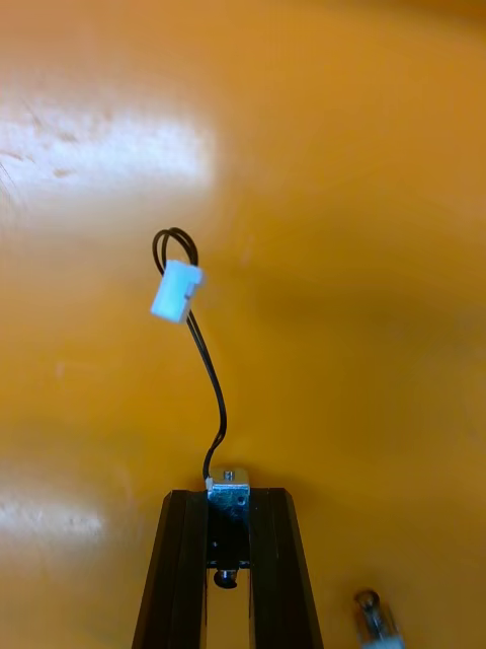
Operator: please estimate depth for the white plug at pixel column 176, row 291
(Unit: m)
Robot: 0.09 meters.
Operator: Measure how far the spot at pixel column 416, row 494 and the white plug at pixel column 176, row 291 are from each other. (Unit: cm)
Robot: 8 centimeters.
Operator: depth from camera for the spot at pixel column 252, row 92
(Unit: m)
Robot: 0.09 meters.
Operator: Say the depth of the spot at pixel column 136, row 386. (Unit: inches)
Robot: 4 inches.
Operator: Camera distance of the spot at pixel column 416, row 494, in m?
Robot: 0.11 meters.
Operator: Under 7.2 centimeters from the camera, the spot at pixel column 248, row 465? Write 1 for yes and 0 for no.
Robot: 0
